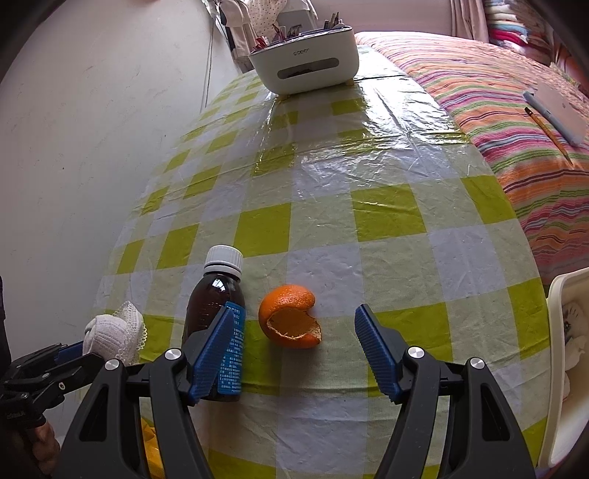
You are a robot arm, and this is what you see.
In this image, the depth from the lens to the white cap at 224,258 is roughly 6.4 inches.
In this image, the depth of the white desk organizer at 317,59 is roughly 11.3 inches.
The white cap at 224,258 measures 0.8 inches across.
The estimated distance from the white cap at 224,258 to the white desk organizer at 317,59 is 14.6 inches.
